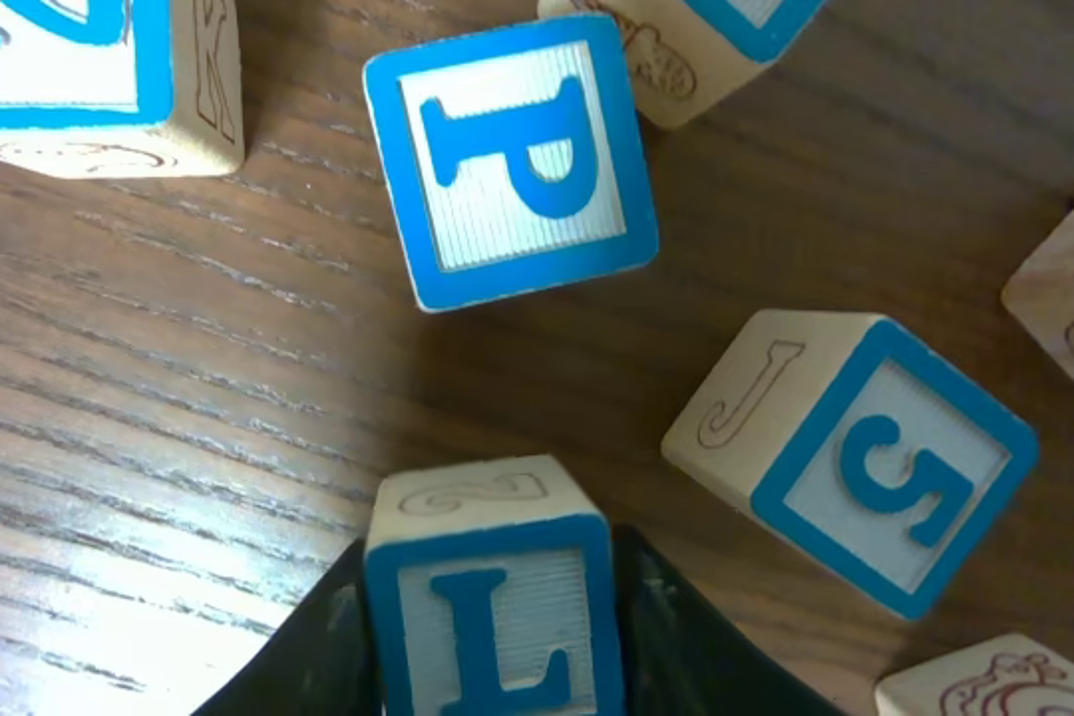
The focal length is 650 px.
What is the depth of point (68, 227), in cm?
9.9
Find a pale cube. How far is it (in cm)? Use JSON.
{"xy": [490, 589], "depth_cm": 7.8}
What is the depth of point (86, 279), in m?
0.100
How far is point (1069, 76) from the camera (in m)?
0.112
